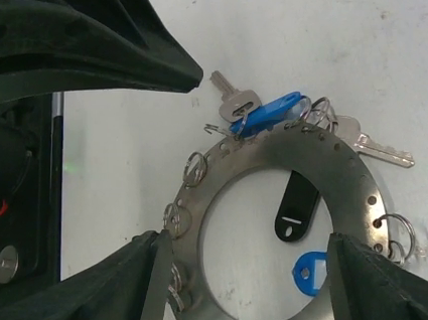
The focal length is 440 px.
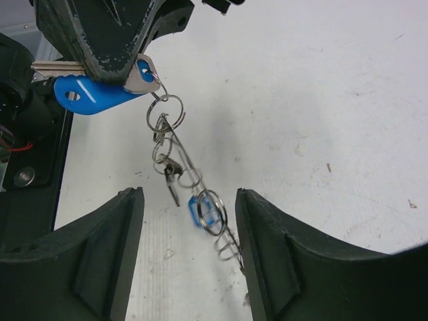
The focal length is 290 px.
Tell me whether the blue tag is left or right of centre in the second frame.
left
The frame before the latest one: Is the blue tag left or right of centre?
right
